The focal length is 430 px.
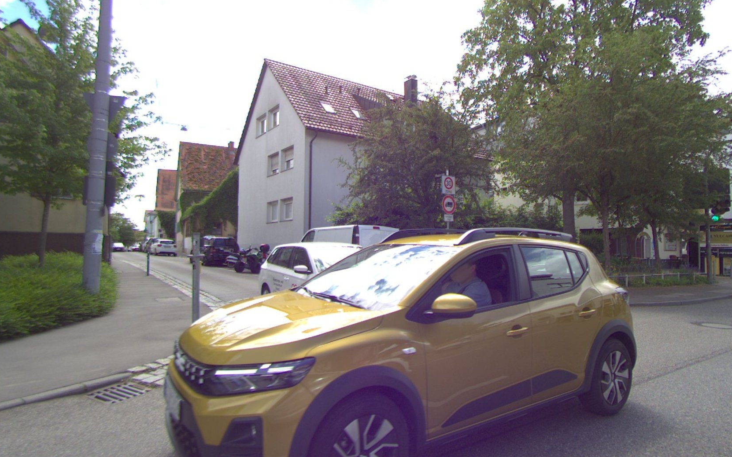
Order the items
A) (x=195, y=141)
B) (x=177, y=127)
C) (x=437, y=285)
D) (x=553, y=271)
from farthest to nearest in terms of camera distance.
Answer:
(x=195, y=141) → (x=177, y=127) → (x=437, y=285) → (x=553, y=271)

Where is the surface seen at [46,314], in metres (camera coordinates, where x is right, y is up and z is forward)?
(-5.28, -1.36, 7.23)

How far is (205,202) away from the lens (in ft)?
129

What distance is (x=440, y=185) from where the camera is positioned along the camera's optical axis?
13922 millimetres

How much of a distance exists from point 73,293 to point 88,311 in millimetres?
442

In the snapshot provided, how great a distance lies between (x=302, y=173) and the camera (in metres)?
22.3

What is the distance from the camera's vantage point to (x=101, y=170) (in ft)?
29.4

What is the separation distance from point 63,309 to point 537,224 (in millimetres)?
23101

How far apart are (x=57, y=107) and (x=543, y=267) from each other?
43.4 feet

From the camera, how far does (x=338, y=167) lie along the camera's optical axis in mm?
23518

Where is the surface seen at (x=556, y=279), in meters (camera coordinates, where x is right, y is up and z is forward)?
(1.62, -0.42, 3.66)

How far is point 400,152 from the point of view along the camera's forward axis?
48.1 feet

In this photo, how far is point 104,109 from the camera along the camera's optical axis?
9042 millimetres

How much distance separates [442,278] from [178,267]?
19945mm

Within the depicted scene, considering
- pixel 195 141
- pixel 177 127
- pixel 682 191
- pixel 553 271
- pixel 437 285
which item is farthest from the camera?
pixel 195 141

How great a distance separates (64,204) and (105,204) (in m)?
9.13

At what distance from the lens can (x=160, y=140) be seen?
12.6 m

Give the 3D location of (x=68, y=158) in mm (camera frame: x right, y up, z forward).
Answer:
(-7688, 1753, 11285)

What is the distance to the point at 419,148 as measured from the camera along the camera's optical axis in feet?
48.7

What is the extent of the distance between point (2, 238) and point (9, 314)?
1112 centimetres

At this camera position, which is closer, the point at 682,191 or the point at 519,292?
the point at 519,292

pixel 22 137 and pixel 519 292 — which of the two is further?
pixel 22 137

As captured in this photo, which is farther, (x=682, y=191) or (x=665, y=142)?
(x=682, y=191)
